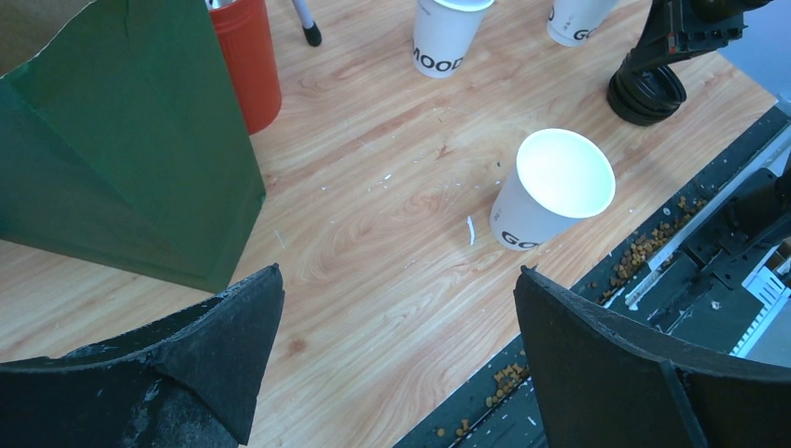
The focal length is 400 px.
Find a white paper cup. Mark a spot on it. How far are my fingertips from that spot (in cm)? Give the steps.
Where the fingertips would meet: pixel (398, 275), depth ~ 14.9 cm
White paper cup: pixel (559, 187), depth ~ 34.5 cm
Ahead = object depth - fingertip depth = 34.5 - 14.9 = 19.6 cm
Right of the fingertips ~ 13.6 cm
Down from the fingertips ~ -5.2 cm
Distance = sqrt(ahead**2 + right**2 + down**2) = sqrt(19.6**2 + 13.6**2 + (-5.2)**2) = 24.4 cm
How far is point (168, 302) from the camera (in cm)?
35.4
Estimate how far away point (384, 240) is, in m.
0.411
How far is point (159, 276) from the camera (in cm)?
34.5
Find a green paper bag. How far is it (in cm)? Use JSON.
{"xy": [132, 193], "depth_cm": 19.8}
